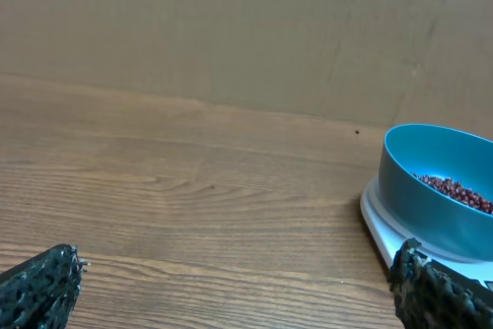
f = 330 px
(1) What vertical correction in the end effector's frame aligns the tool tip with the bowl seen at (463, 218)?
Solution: Down: 3.7in
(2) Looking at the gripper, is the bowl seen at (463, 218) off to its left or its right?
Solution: Right
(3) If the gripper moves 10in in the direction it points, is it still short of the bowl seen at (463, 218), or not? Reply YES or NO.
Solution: NO
